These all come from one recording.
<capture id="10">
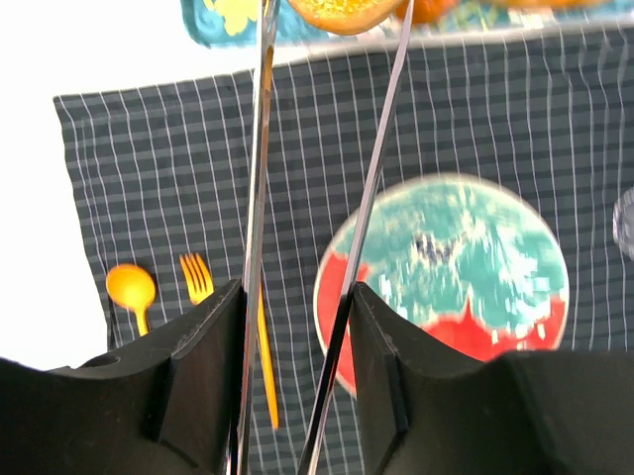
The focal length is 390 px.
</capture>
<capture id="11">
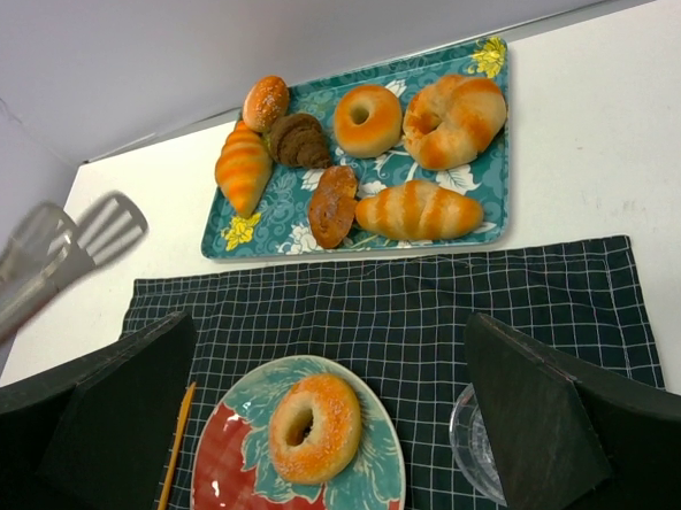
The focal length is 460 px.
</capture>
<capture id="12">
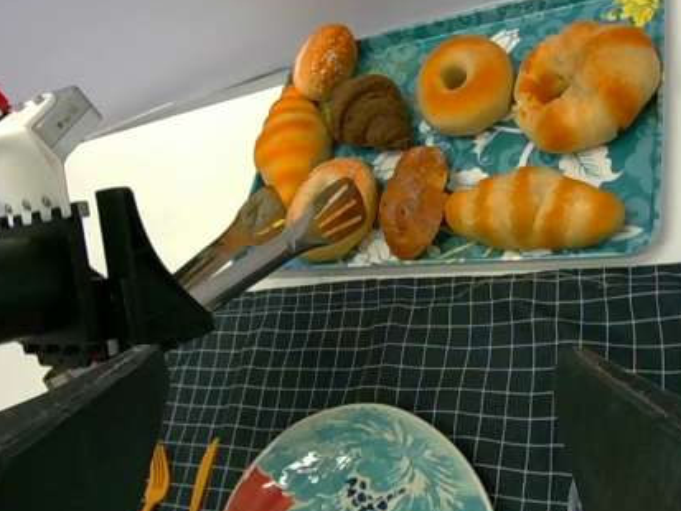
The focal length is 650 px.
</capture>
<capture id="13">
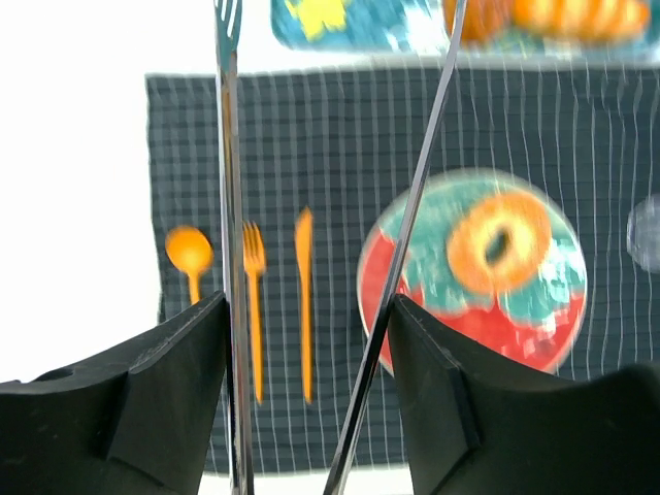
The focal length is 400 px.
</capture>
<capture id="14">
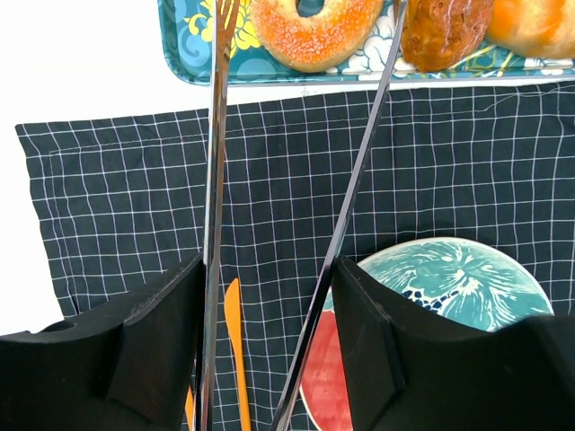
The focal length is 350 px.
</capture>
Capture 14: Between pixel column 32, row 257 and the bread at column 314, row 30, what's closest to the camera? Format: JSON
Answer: {"estimate": "bread at column 314, row 30"}
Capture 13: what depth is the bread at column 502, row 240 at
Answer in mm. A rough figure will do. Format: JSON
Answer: {"estimate_mm": 361}
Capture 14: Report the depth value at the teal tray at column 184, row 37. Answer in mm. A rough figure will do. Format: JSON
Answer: {"estimate_mm": 252}
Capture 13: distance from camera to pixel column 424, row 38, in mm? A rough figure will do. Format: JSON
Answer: {"estimate_mm": 386}
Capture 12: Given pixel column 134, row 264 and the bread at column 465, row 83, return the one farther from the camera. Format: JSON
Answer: {"estimate": "bread at column 465, row 83"}
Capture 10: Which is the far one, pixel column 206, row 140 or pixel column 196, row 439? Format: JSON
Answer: {"estimate": "pixel column 206, row 140"}
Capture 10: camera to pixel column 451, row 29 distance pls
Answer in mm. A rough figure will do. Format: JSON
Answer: {"estimate_mm": 316}
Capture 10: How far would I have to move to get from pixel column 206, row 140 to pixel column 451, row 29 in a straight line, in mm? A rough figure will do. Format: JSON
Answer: {"estimate_mm": 224}
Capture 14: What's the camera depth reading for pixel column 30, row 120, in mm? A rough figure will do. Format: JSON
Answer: {"estimate_mm": 265}
